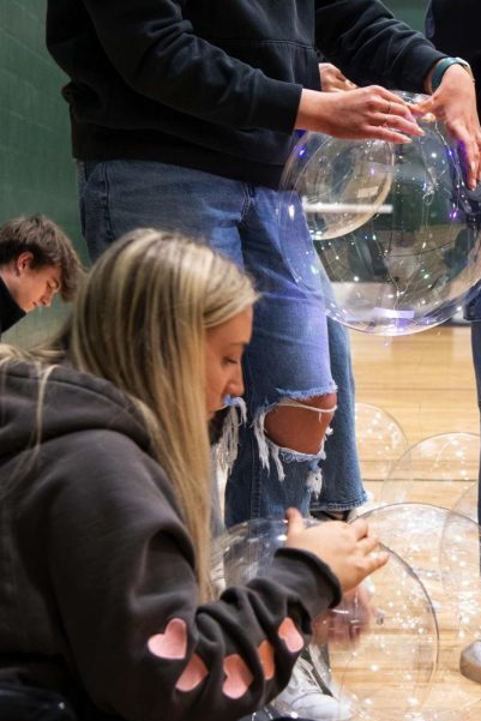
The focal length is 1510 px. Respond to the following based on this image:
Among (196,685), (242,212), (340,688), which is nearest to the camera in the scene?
(196,685)

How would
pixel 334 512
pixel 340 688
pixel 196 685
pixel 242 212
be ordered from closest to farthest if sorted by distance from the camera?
pixel 196 685
pixel 340 688
pixel 242 212
pixel 334 512

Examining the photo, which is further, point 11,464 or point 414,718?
point 414,718

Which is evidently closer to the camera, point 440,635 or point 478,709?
point 440,635

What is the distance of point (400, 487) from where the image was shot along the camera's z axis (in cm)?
337

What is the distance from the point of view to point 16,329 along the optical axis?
7982 mm

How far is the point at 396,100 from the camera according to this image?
2.29m

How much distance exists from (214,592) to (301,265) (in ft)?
2.55

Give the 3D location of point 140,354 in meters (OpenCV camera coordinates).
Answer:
(-0.11, -0.01, 1.64)

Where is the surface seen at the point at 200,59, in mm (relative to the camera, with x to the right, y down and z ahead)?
(-59, -450, 2241)

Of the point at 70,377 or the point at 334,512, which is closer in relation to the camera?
the point at 70,377

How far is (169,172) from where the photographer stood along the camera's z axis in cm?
237

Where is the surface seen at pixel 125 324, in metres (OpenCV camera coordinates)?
(-0.13, -0.04, 1.64)

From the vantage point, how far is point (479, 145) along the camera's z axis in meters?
2.35

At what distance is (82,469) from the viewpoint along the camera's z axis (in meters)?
1.49

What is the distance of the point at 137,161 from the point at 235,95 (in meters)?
0.21

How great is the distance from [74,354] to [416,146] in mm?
924

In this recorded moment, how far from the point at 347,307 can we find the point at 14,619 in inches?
43.3

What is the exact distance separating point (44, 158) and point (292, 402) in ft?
21.9

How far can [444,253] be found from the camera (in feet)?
7.86

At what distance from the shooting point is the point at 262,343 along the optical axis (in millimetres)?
2431

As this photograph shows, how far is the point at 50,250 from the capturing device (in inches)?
157

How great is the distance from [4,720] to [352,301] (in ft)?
3.79
